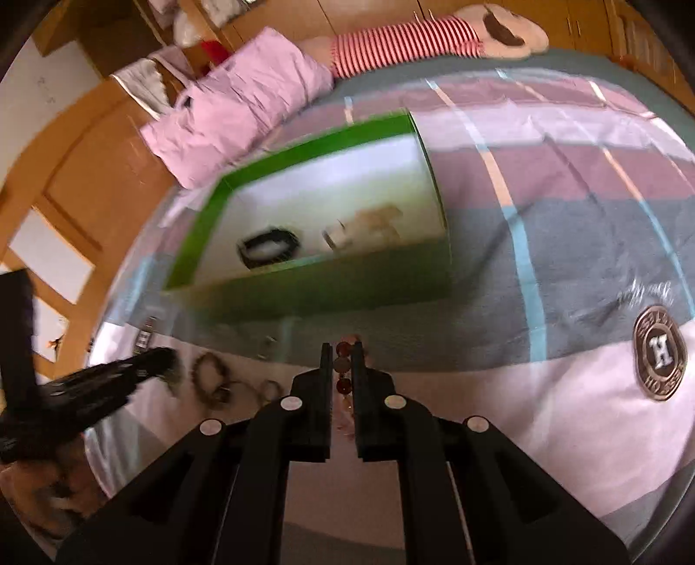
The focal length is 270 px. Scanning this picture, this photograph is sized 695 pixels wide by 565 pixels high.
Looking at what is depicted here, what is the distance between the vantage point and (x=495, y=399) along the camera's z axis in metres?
0.14

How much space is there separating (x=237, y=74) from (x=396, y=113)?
1.935 ft

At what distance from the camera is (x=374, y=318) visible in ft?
0.68

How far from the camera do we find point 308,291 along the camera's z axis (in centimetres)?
19.9

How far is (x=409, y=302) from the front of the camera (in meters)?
0.20

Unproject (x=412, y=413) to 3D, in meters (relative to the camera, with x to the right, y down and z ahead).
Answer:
(0.021, 0.038, 0.071)

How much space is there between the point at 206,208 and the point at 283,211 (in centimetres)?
10.4

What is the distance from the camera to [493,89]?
358 millimetres

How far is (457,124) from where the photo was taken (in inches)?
12.67

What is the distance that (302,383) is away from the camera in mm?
90

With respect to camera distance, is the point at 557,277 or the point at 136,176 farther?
the point at 136,176

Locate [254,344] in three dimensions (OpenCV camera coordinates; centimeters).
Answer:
(-8.3, 5.8, 23.8)

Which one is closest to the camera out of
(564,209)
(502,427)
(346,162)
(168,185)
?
(502,427)

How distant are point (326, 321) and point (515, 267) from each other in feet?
0.54

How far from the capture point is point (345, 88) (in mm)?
625

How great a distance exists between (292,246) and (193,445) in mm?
238

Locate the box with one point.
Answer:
(326, 283)

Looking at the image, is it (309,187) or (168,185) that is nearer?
(309,187)
